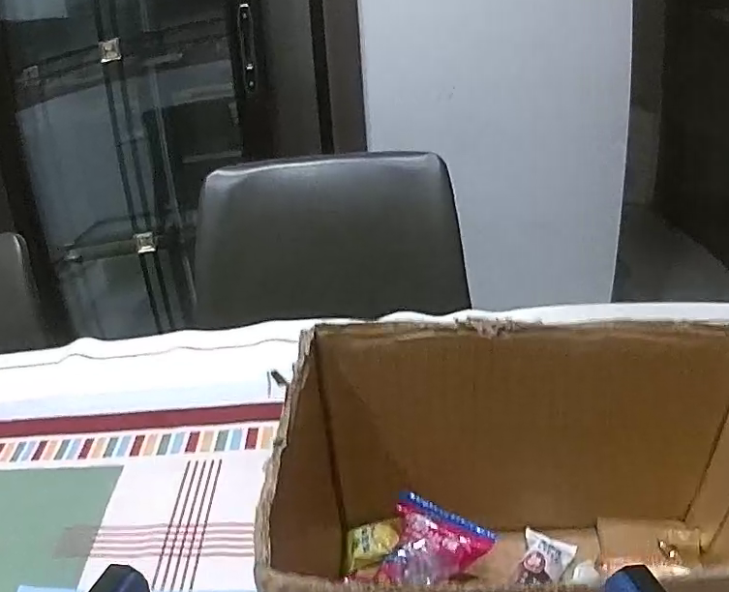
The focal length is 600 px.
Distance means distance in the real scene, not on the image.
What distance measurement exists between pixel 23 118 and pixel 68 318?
0.593 meters

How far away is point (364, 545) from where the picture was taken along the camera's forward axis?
31.8cm

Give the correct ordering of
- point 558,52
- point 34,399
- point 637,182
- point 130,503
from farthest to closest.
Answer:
1. point 637,182
2. point 558,52
3. point 34,399
4. point 130,503

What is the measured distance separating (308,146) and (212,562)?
3.809ft

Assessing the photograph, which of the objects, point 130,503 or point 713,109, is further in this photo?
point 713,109

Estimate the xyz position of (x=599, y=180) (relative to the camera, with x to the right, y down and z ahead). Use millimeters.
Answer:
(542, -287, 1307)

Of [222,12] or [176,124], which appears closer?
[222,12]

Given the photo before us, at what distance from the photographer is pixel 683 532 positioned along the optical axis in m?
0.310

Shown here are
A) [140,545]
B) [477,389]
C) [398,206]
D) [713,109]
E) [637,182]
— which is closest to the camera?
[477,389]

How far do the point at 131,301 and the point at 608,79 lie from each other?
1.341 m

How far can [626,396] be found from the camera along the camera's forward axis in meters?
0.284

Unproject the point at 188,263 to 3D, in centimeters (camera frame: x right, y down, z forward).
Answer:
(-46.4, -9.6, 153.5)

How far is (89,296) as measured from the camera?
1577mm

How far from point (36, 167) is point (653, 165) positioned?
3.232 meters

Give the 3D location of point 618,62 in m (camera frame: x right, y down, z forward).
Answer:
(0.552, -0.546, 1.183)

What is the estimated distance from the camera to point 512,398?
289 mm

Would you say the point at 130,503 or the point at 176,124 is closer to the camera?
the point at 130,503

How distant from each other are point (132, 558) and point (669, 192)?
138.00 inches

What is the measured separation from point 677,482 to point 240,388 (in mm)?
368

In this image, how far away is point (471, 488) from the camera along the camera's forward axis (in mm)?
319

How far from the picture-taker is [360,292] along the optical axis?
33.68 inches

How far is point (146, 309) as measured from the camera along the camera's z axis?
1.595m

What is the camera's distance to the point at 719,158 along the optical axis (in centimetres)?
256.2
